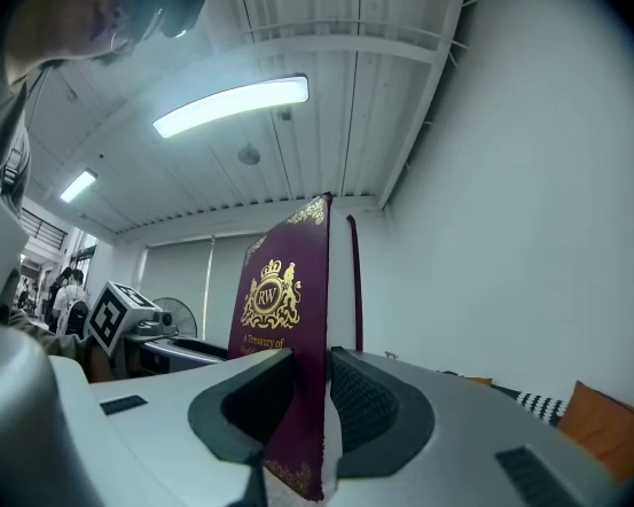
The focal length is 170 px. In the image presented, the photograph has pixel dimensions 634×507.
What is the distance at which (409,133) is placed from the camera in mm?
1266

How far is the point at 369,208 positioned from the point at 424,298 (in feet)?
4.50

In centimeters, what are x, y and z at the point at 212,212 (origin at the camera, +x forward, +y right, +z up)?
(245.3, -163.1, 65.9)

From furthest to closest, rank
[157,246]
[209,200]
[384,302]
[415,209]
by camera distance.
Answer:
[157,246], [209,200], [384,302], [415,209]

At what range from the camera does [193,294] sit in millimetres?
2273

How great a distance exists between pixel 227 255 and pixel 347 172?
2055 mm

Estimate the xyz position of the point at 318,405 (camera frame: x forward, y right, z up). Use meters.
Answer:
(0.087, 0.001, -0.095)

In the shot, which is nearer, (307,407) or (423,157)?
(307,407)

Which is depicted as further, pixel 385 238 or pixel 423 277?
pixel 385 238

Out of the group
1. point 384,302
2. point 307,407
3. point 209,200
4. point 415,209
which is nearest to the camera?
point 307,407

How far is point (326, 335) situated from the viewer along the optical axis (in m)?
0.10

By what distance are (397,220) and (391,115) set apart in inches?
48.89

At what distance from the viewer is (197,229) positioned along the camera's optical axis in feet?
7.97

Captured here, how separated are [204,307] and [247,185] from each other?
1.83m

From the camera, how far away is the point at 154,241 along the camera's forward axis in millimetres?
2438

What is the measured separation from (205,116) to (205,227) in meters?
1.88

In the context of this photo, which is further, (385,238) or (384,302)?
(385,238)

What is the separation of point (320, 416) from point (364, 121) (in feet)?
6.17

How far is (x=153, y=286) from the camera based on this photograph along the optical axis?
7.686 ft

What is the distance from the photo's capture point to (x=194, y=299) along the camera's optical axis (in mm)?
2239

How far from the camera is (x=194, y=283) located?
2330 mm

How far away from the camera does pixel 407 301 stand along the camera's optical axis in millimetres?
1890

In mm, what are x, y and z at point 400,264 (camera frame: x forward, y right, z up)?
(2040, 1041, -127)
